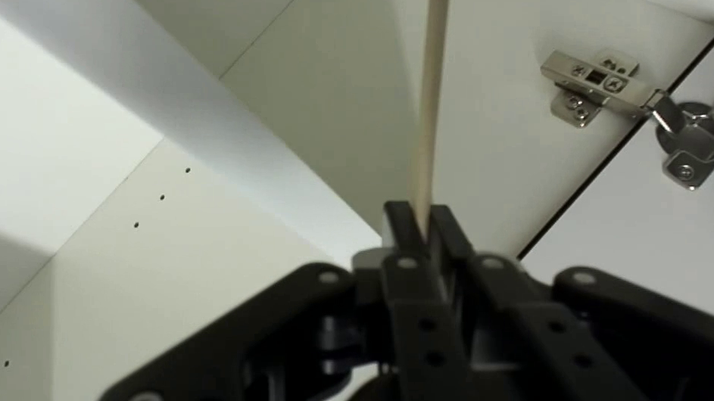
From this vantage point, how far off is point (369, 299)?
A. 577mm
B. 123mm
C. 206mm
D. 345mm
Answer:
B. 123mm
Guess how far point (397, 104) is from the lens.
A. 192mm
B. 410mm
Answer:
B. 410mm
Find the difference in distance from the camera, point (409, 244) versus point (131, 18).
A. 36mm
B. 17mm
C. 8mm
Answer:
A. 36mm
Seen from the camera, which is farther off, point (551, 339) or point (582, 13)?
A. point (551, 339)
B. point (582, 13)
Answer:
B. point (582, 13)
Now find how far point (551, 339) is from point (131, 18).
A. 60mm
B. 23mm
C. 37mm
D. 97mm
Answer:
D. 97mm
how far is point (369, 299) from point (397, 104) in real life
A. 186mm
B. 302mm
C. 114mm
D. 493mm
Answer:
B. 302mm
